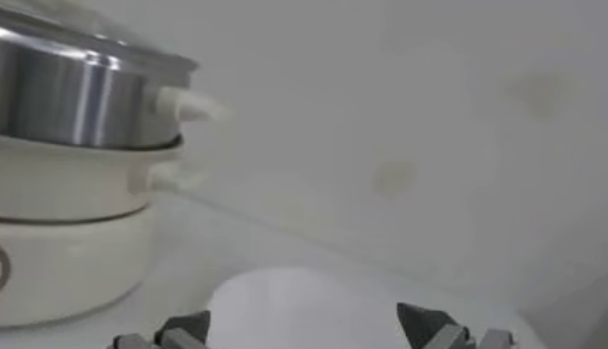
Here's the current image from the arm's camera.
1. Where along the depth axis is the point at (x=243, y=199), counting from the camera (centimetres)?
75.0
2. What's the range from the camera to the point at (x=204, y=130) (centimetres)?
74.8
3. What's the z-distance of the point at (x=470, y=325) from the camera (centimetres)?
61.3
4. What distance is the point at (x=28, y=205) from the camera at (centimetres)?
30.4
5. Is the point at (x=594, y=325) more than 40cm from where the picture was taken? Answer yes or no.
Yes.
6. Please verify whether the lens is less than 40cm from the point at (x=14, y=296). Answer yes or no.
Yes.
